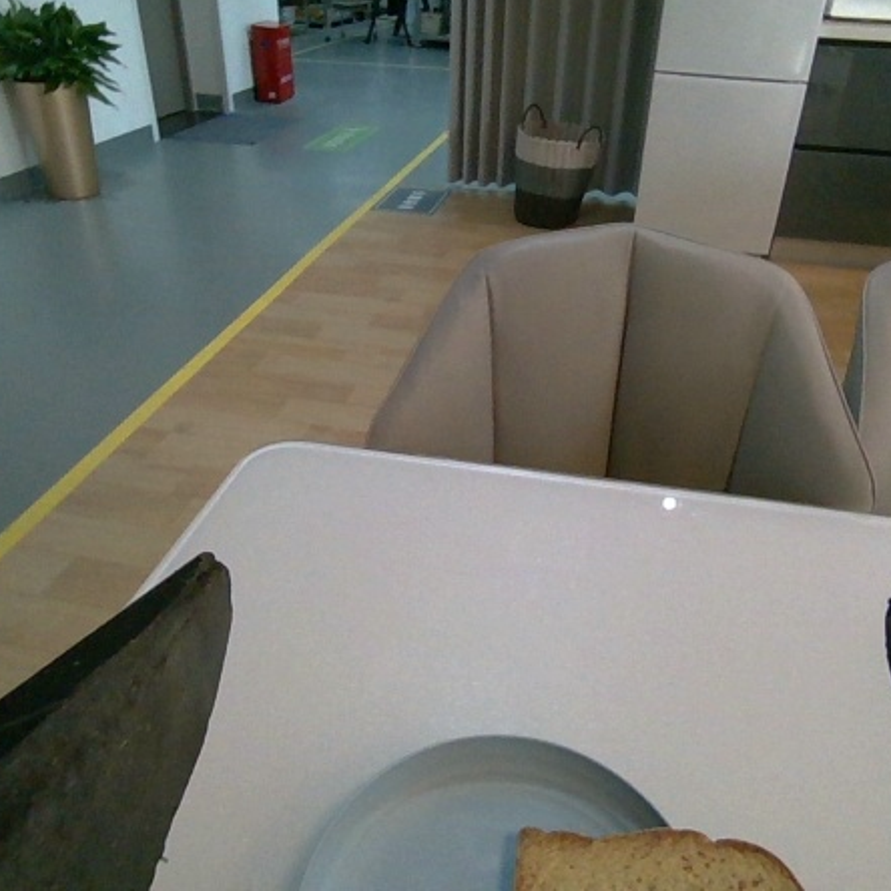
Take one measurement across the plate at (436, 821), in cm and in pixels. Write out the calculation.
Physical size ≈ 17.0 cm
Edge pixels: (340, 813), (657, 813)
Size in the image = 657 - 340 = 317 px
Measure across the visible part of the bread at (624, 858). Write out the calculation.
Physical size ≈ 12.6 cm
Edge pixels: (518, 858), (777, 858)
Size in the image = 777 - 518 = 259 px
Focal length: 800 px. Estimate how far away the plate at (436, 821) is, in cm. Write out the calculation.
Distance = focal length * physical size / size in the image = 800 * 17.0 / 317 = 42.9 cm
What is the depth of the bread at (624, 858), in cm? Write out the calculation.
Distance = focal length * physical size / size in the image = 800 * 12.6 / 259 = 38.9 cm
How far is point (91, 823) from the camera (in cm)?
7.1
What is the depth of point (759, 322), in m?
0.763
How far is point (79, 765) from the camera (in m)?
0.068
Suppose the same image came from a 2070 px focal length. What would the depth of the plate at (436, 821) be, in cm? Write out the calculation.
Distance = focal length * physical size / size in the image = 2070 * 17.0 / 317 = 111.0 cm
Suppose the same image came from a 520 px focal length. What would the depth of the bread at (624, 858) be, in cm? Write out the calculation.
Distance = focal length * physical size / size in the image = 520 * 12.6 / 259 = 25.3 cm
